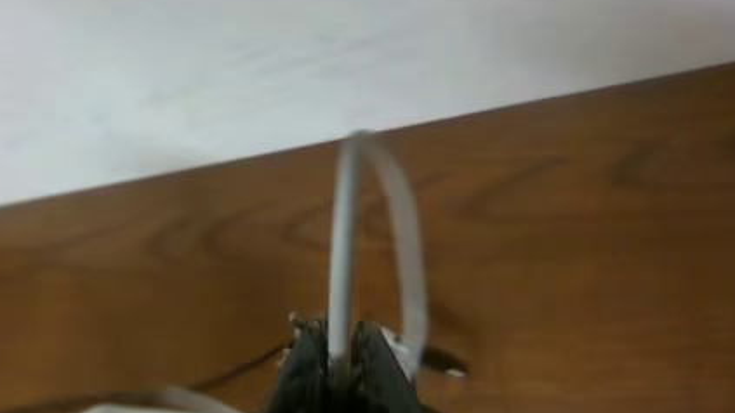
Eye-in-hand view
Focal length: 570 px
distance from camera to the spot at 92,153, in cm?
69.9 cm.
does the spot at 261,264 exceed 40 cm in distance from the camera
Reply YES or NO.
YES.
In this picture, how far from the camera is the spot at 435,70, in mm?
527 mm.
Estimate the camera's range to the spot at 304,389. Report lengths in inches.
2.8 in.
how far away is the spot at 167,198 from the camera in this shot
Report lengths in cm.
72.2 cm.
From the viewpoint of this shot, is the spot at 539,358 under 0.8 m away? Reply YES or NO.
YES.
